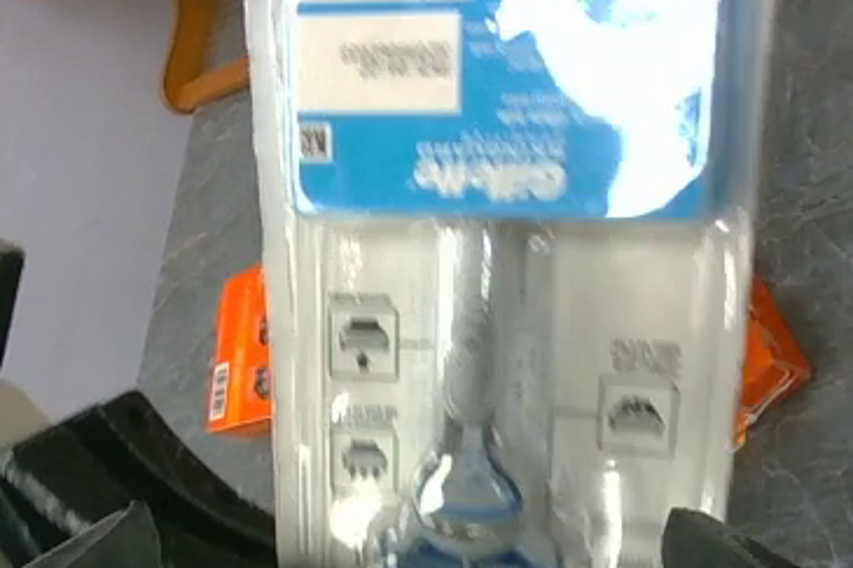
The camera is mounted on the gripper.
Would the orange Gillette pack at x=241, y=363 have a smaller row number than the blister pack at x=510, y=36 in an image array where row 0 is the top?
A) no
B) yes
A) no
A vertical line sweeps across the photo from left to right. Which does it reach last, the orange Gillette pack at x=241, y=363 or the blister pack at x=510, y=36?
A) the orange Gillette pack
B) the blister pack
B) the blister pack
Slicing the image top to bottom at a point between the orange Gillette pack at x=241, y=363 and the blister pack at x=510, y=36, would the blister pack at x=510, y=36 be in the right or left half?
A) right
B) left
A) right
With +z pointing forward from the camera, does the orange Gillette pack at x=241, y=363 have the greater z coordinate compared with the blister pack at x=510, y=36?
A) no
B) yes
B) yes
